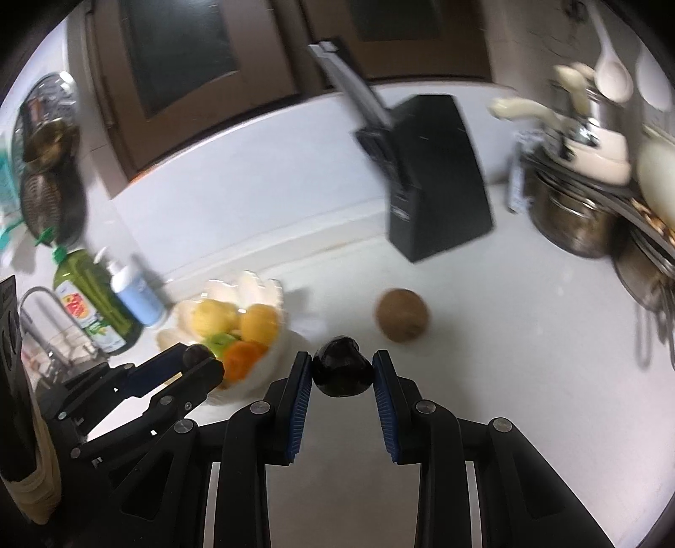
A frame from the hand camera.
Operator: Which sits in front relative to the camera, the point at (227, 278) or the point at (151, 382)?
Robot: point at (151, 382)
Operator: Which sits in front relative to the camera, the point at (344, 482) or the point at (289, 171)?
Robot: point at (344, 482)
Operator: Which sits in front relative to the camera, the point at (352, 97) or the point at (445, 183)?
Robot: point at (352, 97)
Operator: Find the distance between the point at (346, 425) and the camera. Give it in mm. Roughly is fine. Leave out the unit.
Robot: 227
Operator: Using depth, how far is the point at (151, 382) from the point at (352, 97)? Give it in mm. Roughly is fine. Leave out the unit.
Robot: 351
